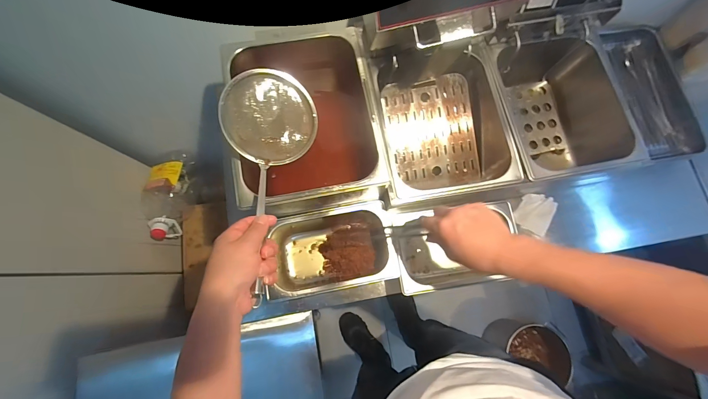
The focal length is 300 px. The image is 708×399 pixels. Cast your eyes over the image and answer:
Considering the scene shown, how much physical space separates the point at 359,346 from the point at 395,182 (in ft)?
3.278

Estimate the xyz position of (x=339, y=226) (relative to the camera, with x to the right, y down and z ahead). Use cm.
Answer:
(-3.5, 6.5, 72.6)

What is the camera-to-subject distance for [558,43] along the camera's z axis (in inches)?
29.18

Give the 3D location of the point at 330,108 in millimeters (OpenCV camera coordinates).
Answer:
(-53, -205, 682)

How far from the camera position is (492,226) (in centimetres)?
41.2

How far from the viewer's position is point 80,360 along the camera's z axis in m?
0.686

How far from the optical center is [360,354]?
4.322 ft

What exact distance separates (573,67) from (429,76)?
36.2 centimetres

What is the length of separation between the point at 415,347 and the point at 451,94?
3.613ft

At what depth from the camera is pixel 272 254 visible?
40.5 cm

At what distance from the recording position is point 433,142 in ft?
2.335

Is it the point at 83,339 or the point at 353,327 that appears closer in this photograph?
the point at 83,339

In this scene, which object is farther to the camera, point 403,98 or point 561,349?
point 561,349

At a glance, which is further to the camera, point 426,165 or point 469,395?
point 426,165

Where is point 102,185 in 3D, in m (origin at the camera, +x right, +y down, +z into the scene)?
(-0.770, -0.042, 0.924)

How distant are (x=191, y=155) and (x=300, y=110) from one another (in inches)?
34.31

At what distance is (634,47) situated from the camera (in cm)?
85.3

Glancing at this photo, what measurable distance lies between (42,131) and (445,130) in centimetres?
100.3

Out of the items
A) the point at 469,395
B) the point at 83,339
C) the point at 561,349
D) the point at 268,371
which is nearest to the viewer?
the point at 469,395

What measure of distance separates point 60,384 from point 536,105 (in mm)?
1280

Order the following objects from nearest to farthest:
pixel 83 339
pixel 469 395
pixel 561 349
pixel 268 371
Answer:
pixel 469 395, pixel 268 371, pixel 83 339, pixel 561 349

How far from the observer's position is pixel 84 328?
2.350 feet

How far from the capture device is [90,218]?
0.860 meters
